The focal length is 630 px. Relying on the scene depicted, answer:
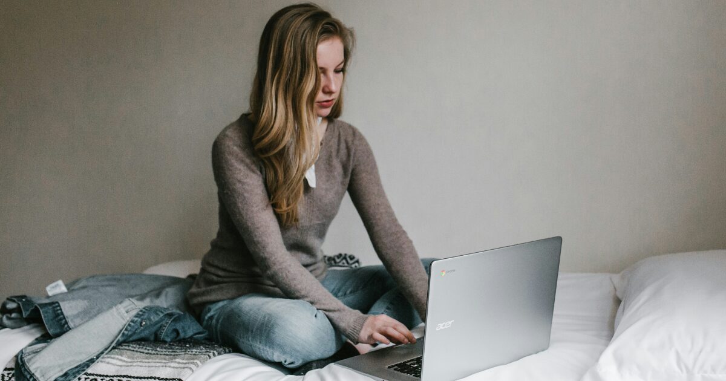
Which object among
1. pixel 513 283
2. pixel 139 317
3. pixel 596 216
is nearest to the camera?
pixel 513 283

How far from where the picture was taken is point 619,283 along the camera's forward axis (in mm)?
1481

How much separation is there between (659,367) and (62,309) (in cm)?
112

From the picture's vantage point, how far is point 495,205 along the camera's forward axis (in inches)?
73.7

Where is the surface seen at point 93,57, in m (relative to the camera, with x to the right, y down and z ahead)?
(-0.96, -0.47, 2.25)

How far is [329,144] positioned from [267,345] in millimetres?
504

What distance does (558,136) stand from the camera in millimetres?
1790

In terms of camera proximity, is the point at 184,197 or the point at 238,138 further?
the point at 184,197

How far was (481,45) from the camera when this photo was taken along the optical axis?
72.3 inches

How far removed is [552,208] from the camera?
1.82 metres

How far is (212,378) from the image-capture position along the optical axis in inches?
41.3

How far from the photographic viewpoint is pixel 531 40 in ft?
5.87

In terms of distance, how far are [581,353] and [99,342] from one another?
0.87 m

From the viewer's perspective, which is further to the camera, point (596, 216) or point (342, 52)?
point (596, 216)

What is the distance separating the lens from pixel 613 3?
1.71 metres

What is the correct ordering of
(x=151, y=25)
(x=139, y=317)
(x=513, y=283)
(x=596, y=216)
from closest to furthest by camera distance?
(x=513, y=283) → (x=139, y=317) → (x=596, y=216) → (x=151, y=25)

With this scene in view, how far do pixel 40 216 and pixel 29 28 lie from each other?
69 centimetres

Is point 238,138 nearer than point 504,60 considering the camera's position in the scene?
Yes

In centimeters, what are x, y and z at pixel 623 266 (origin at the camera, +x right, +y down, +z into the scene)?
(74, 21, 178)

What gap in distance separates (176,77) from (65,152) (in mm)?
535

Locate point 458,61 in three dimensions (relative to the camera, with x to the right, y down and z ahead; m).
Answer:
(0.28, -0.38, 1.86)

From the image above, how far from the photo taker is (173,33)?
2156 millimetres

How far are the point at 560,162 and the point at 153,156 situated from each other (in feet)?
4.51
